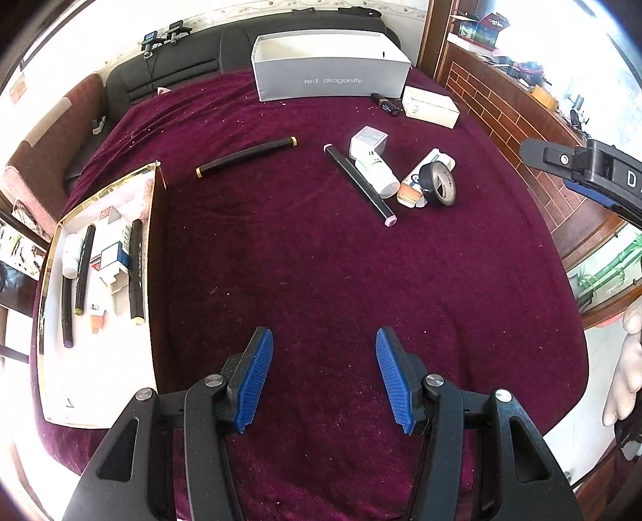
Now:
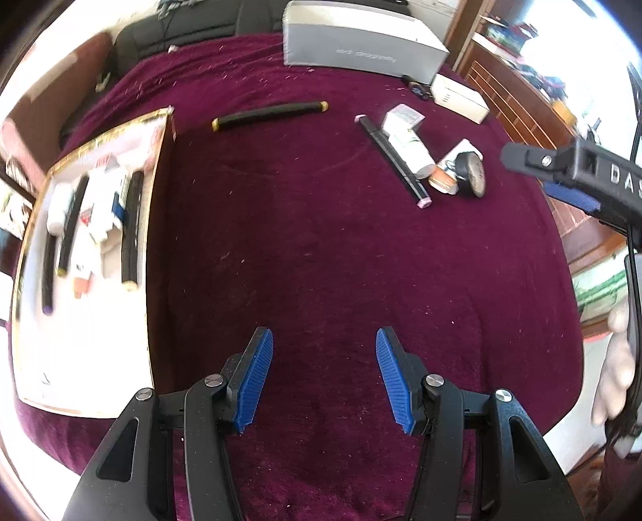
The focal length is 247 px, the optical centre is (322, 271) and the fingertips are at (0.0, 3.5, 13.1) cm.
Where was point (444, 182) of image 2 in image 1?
[411, 197]
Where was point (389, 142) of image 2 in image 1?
[355, 167]
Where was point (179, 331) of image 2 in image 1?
[180, 355]
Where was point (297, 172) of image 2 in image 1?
[273, 209]
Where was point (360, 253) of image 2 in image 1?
[331, 278]
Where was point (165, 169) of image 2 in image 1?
[159, 218]
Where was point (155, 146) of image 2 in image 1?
[148, 198]
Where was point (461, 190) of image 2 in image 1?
[429, 202]
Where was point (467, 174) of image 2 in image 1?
[432, 186]
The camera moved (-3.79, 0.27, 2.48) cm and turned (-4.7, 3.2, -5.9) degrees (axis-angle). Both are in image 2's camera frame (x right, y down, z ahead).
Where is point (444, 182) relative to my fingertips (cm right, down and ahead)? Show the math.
In image 1: (411, 197)
Lens distortion: too large to triangulate
Depth ~ 23.8 cm
Right of the camera ~ 13.6 cm
Down from the camera ~ -9.8 cm
From the fingertips = (right, down, depth) - fingertips = (13.6, -9.8, 23.8) - (0.0, 3.5, 13.1) = (13.6, -13.3, 10.7) cm
Between the fingers? no
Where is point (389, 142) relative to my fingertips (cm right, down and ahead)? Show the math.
In image 1: (355, 167)
Lens distortion: too large to triangulate
Depth ~ 24.7 cm
Right of the camera ~ 7.6 cm
Down from the camera ~ -14.7 cm
From the fingertips = (right, down, depth) - fingertips = (7.6, -14.7, 24.7) - (0.0, 3.5, 13.1) = (7.6, -18.2, 11.6) cm
Between the fingers? no
